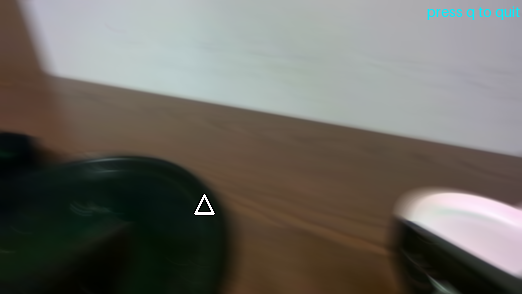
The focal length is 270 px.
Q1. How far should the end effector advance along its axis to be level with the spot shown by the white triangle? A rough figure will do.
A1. 21 cm

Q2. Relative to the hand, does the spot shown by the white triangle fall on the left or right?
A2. left

